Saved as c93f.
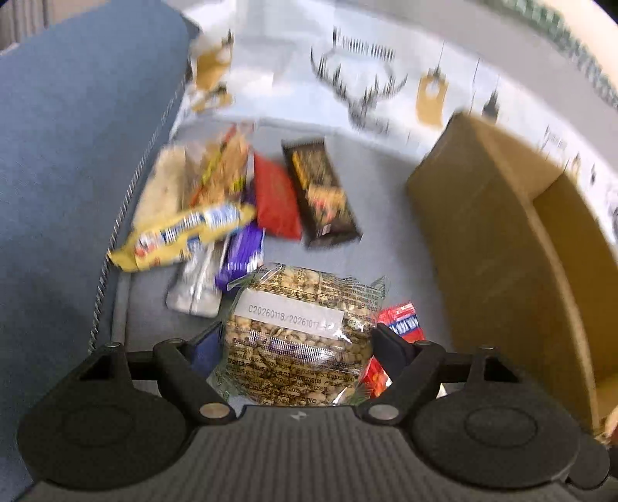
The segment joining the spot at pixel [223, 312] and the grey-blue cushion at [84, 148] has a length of 15 cm.
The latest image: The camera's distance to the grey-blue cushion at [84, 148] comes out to 13 cm.
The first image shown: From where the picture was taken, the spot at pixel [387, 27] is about 37 cm away.
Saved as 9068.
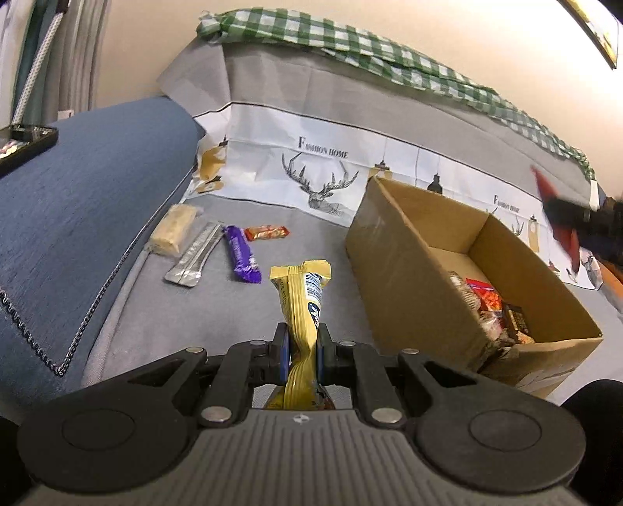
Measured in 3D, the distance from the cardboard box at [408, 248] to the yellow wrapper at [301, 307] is 20 cm.
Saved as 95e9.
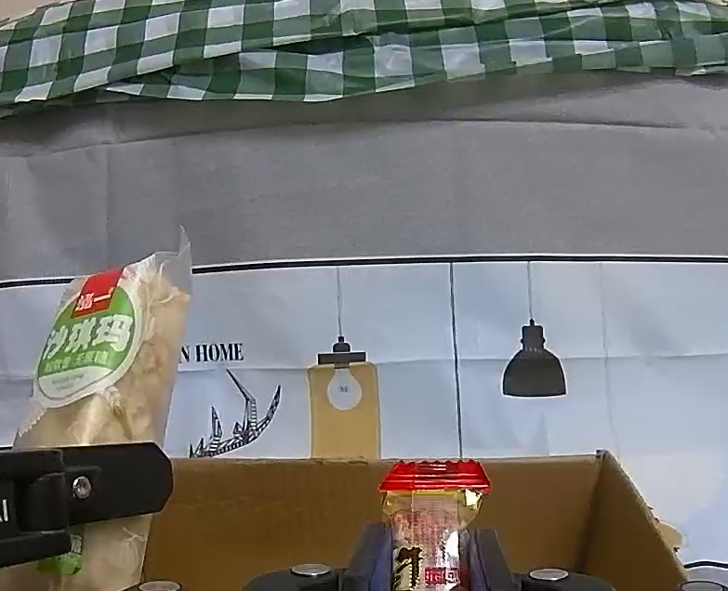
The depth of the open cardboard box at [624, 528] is 31 cm.
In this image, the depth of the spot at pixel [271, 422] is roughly 61 cm.
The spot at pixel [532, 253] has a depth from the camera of 61 cm.
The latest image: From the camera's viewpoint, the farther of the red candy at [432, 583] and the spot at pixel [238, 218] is the spot at pixel [238, 218].
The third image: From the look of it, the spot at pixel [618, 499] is 33 cm from the camera.
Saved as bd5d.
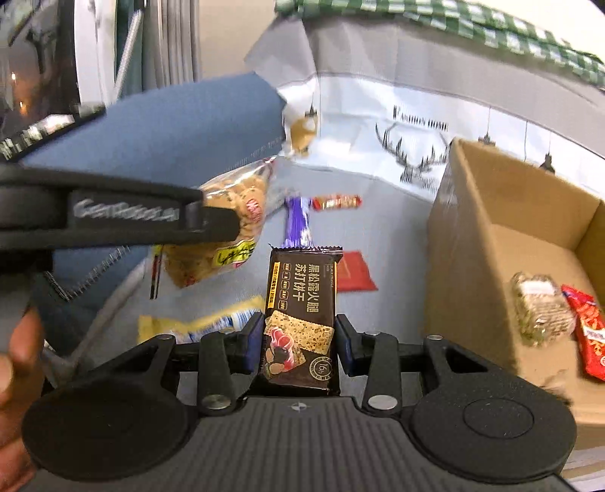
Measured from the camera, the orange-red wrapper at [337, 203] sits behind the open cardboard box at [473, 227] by 23 cm.
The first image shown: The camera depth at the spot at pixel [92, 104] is 13 cm.
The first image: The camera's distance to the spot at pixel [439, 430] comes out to 5 cm.
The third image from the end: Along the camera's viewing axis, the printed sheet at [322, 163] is 66 cm out.
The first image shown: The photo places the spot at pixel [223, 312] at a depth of 21 cm.
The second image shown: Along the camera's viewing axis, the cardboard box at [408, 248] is 29 cm out.
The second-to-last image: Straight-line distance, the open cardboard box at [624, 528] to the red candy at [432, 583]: 23 cm.
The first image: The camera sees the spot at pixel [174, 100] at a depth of 30 cm.
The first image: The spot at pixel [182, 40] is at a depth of 25 cm.
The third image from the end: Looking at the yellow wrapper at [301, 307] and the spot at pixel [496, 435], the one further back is the yellow wrapper at [301, 307].
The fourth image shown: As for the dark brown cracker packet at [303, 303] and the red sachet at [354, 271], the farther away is the red sachet.
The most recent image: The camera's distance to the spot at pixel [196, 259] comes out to 16 cm.
